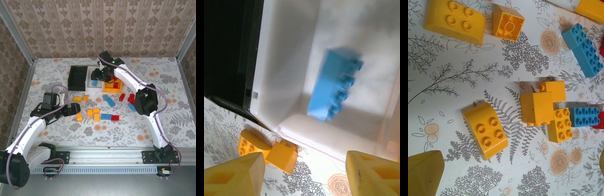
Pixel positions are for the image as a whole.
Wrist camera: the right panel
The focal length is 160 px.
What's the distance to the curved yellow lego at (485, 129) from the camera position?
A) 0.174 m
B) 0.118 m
A

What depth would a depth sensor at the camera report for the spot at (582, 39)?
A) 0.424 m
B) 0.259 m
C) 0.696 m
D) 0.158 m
B

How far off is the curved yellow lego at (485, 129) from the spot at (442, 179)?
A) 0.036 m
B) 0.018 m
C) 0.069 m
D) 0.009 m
C

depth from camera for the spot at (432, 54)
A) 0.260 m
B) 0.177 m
B

